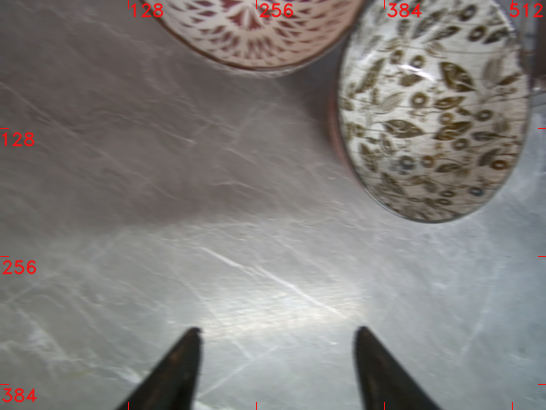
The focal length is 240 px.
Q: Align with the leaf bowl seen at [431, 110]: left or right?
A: right
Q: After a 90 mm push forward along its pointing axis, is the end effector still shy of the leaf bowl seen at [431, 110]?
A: yes
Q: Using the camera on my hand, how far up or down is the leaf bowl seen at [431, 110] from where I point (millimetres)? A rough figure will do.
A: 70 up
